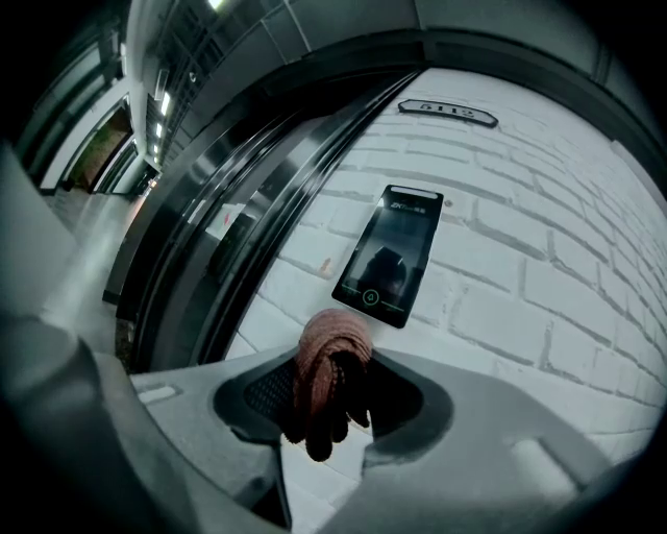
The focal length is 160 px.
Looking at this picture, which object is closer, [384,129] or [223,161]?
[384,129]

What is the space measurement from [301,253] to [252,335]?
0.132 metres

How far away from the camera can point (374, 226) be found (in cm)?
16.3

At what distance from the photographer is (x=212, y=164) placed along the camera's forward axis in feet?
4.280

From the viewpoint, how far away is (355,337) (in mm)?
80

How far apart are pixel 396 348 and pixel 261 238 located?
21.6 cm

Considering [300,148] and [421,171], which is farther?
[300,148]

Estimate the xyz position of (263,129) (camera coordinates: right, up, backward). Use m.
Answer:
(-0.585, 1.103, -0.969)

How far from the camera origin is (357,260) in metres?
0.154

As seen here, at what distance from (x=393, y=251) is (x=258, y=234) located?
17.8 centimetres

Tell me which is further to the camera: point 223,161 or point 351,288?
point 223,161

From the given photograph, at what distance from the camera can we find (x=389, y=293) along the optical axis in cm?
13.1

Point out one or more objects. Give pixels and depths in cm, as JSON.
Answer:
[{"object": "cloth", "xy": [328, 377], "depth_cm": 7.5}]

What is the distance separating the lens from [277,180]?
0.237m

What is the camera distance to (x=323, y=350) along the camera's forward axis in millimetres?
74

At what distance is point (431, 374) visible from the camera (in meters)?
0.057

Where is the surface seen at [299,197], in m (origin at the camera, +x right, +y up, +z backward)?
(-0.057, 0.109, -0.234)

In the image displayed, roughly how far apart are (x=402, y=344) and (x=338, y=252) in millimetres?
127
